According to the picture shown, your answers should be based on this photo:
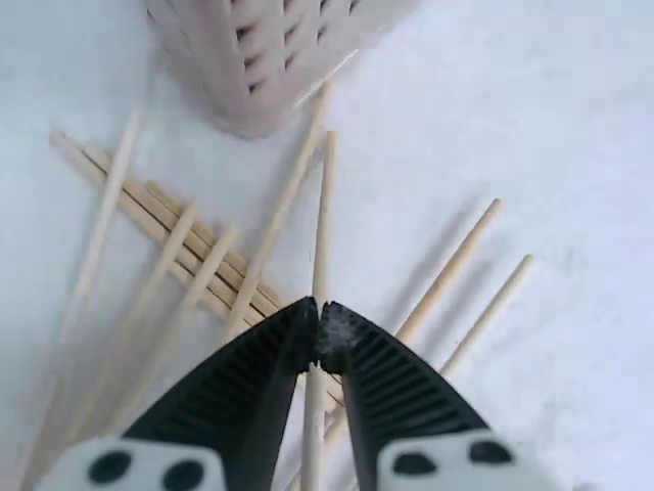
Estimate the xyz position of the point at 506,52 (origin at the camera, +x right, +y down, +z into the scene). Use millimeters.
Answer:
(79, -90, 216)

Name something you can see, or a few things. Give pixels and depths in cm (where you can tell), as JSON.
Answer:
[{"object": "basket", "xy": [268, 61]}, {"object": "white table", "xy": [531, 123], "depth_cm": 21.1}]

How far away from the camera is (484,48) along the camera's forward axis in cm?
21.5

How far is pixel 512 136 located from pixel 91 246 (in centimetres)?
18.6

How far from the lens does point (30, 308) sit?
0.182 metres

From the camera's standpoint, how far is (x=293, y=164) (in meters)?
0.200

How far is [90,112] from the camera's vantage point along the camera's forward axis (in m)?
0.195

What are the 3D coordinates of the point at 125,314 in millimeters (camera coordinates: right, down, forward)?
(-85, 28, 185)

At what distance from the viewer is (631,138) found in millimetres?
215

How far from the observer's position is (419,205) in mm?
201

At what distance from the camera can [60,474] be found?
7.3 cm

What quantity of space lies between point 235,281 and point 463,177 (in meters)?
0.109

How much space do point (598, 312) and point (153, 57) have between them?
0.223 meters

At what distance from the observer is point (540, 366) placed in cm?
19.7

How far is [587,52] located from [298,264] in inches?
6.66
